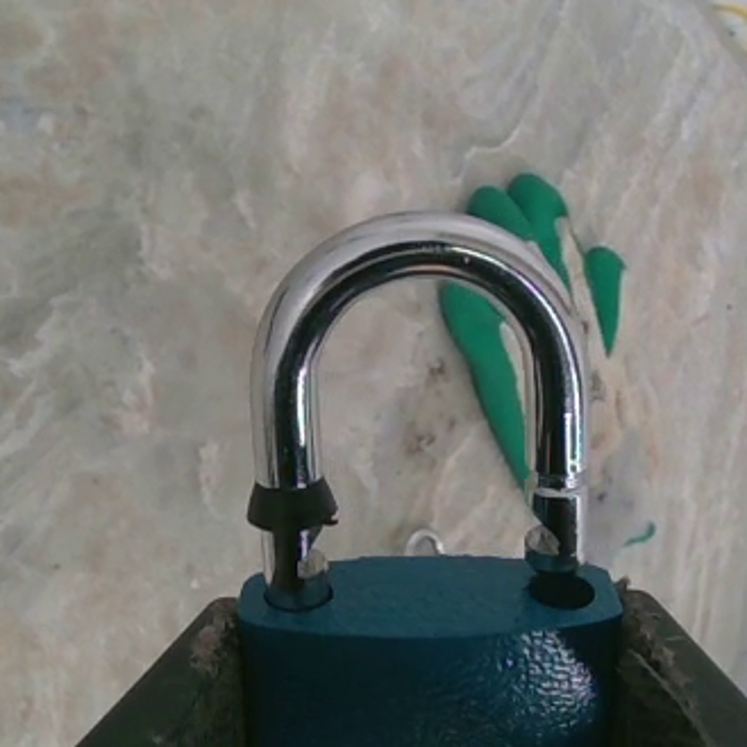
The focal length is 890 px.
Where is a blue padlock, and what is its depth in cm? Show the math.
Location: (427, 695)
Edges: (266, 546), (577, 546)
Size in pixels = 577 − 266 = 311 px
Actual size ≈ 3.1 cm
Distance = focal length × actual size / size in pixels = 890 × 3.1 / 311 = 8.9 cm
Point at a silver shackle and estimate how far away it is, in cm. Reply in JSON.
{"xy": [407, 244], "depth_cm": 7.7}
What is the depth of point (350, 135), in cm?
35.6
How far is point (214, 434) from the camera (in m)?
0.306
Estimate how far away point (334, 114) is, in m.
0.350
